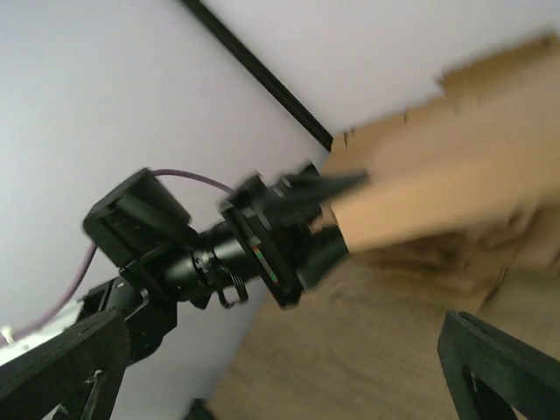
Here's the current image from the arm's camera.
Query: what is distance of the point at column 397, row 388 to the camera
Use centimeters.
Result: The point at column 397, row 388 appears at a camera distance of 42.7 cm.
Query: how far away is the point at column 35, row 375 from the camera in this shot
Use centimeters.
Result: The point at column 35, row 375 is at a depth of 6.6 cm.
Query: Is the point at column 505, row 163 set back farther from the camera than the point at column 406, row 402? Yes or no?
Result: no
